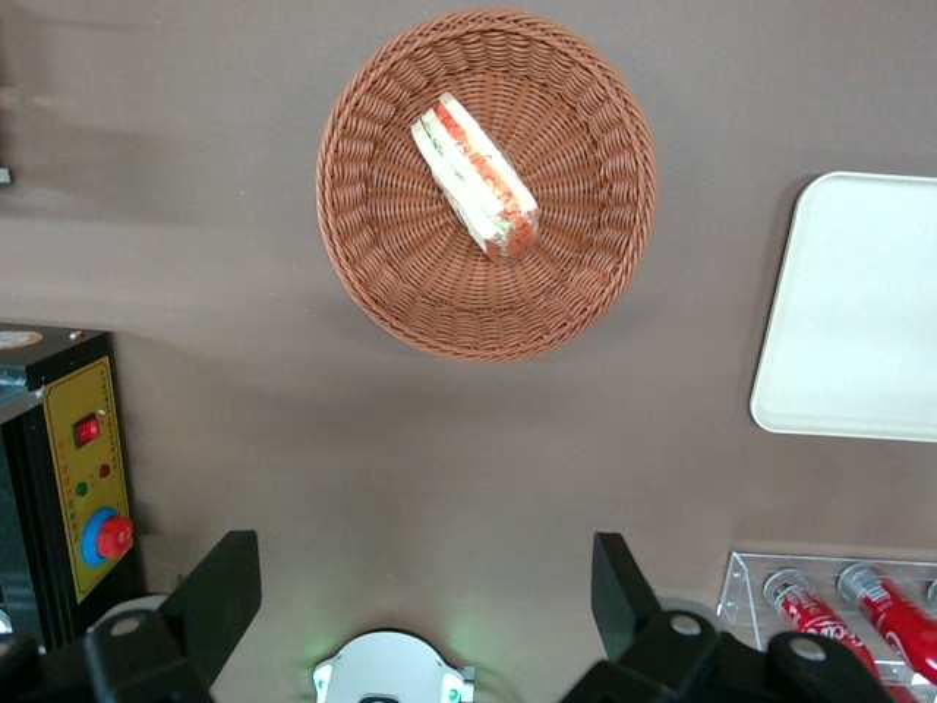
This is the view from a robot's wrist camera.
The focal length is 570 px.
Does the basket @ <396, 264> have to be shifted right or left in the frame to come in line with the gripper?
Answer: right
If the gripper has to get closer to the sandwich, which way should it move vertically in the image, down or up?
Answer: up
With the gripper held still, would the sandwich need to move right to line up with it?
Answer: No
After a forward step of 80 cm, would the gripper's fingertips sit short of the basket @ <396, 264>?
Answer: No
